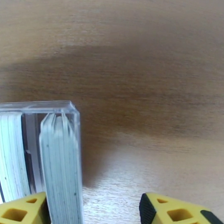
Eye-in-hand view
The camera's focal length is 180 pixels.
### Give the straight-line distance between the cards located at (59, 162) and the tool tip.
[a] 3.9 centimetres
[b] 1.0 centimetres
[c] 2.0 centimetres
a

